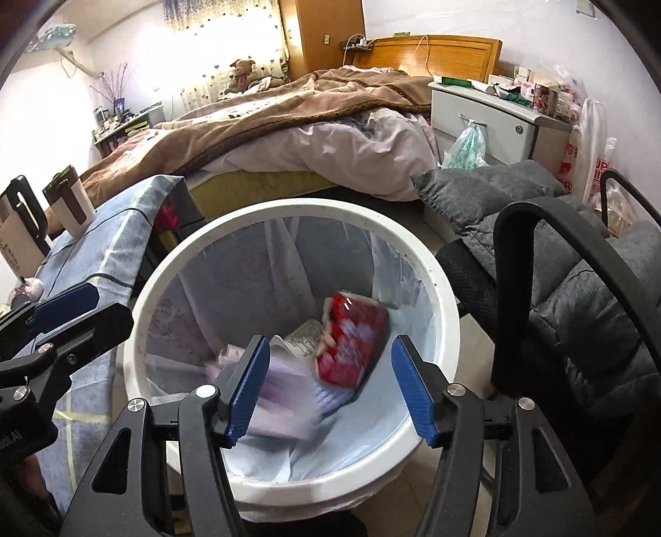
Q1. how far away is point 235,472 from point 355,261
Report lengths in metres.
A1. About 0.206 metres

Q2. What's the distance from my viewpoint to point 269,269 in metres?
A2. About 0.269 metres

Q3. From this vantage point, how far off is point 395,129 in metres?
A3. About 0.668 metres

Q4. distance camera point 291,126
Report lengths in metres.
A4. About 0.639 metres

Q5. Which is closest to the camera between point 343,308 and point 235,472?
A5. Point 235,472

